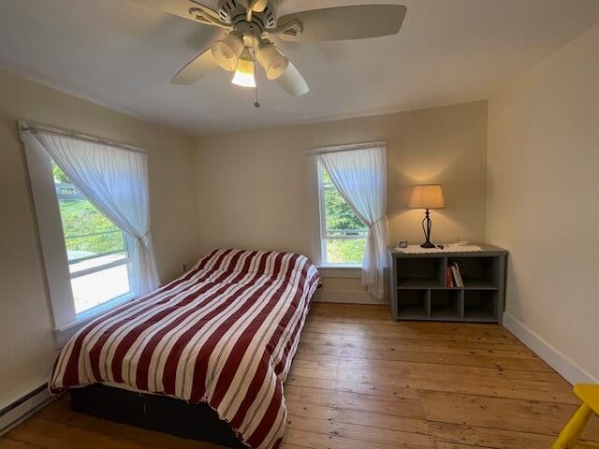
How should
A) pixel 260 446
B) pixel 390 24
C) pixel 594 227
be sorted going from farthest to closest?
1. pixel 594 227
2. pixel 260 446
3. pixel 390 24

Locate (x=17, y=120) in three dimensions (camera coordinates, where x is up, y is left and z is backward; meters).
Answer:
(0.69, 1.87, -1.69)

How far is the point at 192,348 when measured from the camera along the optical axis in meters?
1.43

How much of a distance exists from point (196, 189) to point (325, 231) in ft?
6.01

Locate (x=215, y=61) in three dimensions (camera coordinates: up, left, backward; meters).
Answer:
(0.82, 0.42, -1.28)

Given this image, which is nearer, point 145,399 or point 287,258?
point 145,399

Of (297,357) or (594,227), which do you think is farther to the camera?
(297,357)

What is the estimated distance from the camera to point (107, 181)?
219 centimetres

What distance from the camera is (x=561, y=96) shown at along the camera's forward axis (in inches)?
67.5

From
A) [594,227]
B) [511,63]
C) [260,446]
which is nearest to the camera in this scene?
[260,446]

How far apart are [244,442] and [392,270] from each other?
6.16 ft

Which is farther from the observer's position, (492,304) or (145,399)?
(492,304)

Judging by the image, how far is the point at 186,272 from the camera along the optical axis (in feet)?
10.0

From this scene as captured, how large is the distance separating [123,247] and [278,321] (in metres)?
1.80

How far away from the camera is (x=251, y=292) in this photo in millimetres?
2287

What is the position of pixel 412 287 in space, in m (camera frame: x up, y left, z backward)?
(-0.63, -1.13, -2.55)

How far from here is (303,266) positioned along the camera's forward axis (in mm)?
2822

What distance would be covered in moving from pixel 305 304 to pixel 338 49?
202 cm

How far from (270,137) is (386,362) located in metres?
2.65

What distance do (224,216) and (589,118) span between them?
11.1 feet

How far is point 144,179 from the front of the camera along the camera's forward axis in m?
2.57

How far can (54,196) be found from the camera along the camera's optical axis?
1862 millimetres

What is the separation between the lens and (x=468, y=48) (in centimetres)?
163
